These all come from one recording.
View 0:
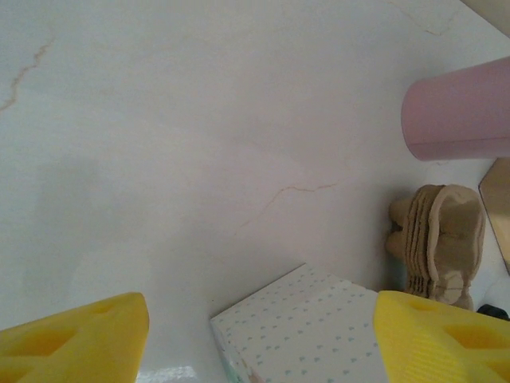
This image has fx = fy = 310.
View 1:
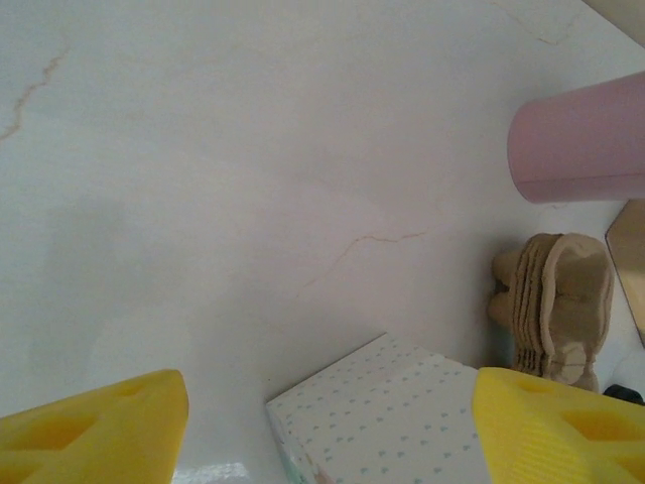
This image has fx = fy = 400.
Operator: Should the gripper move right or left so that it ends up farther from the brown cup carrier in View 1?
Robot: left
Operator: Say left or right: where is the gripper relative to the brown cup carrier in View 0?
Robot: left
